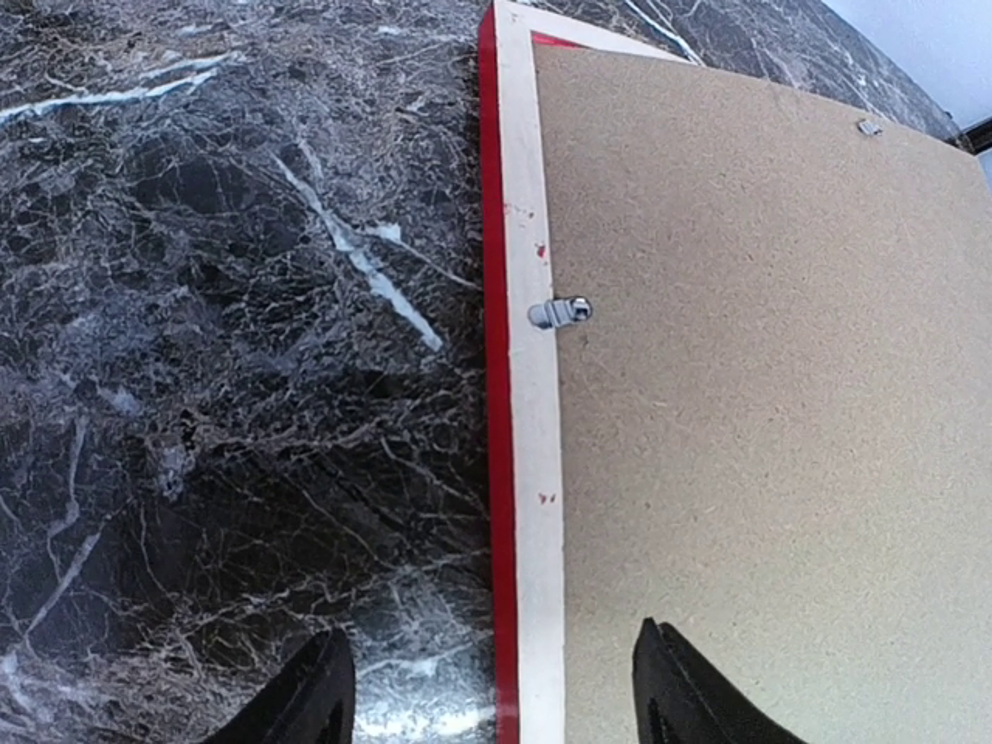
Prompt: From the tips of the fingers, how far forward along the approach axis is the small metal clip at <569, 310>? Give it in centimetres.
Response: 9.3 centimetres from the fingertips.

Prompt: Sideways, where's the small metal clip at <569, 310> compared to the fingertips? Give it in centimetres.
Response: 2.4 centimetres to the right, approximately.

Prompt: Where does the small metal clip at <569, 310> lie vertically with respect to the gripper's line of approach, according to the wrist camera? Give it in centimetres.
Response: Offset is 3.9 centimetres up.

